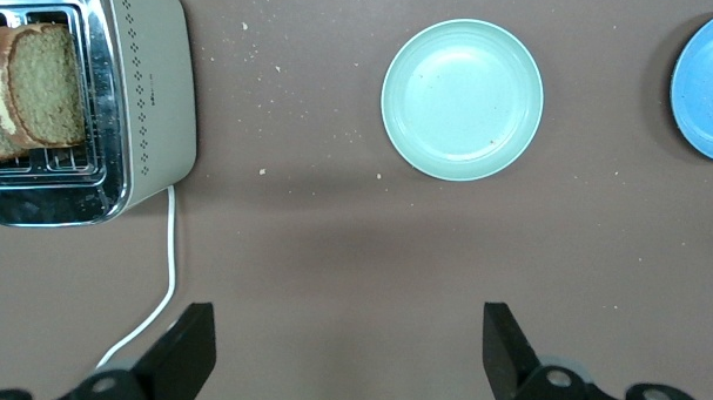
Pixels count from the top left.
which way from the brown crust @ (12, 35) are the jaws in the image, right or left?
right
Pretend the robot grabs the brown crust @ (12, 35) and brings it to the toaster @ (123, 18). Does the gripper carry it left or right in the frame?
right
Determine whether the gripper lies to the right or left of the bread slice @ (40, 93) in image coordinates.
right
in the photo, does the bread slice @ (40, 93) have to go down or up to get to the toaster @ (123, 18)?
up
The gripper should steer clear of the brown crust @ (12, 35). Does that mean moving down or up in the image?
down
